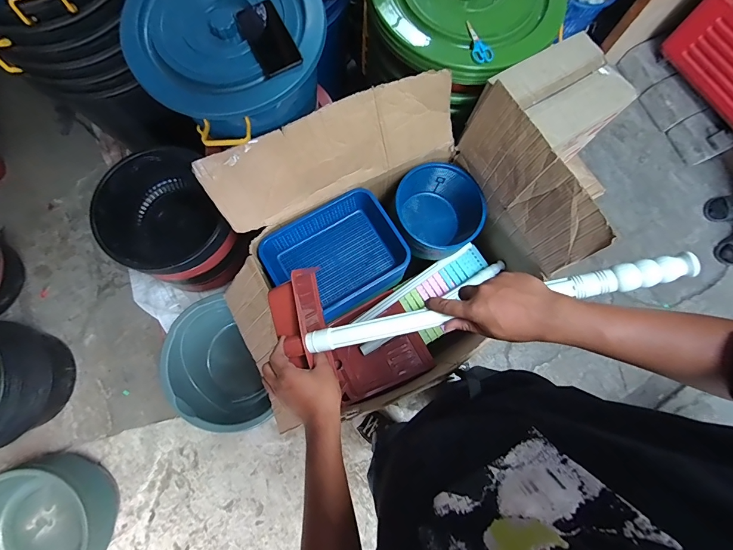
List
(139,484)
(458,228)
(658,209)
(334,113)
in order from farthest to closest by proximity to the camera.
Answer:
1. (658,209)
2. (139,484)
3. (458,228)
4. (334,113)

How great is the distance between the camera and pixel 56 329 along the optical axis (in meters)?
1.297

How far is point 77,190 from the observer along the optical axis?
1.441 meters

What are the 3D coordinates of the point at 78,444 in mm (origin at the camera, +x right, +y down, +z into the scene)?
(-999, 586, 1217)

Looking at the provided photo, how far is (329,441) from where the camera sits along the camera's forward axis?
44.9cm

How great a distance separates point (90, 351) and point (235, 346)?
24.67 inches

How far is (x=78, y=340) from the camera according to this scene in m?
1.316

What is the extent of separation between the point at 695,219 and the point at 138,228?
7.024 feet

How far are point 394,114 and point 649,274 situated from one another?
649mm

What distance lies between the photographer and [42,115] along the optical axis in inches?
71.45

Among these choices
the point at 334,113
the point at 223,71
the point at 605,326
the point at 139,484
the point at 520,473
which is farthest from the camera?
the point at 139,484

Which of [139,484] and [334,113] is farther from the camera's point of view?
[139,484]

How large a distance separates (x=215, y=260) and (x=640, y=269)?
106.9 centimetres

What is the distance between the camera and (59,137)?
144.9cm

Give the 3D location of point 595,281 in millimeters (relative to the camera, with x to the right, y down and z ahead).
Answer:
(283, 8, 432)

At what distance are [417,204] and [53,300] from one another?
1392mm

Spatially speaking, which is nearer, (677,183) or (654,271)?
(654,271)

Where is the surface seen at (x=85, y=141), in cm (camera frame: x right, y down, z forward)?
(-115.8, -55.0, 144.7)

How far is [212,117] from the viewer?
0.667m

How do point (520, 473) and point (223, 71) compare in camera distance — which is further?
point (223, 71)

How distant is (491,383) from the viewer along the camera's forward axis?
532 millimetres

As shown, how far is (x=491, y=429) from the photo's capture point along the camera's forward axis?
0.391 m

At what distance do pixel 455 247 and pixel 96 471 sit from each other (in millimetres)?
1348
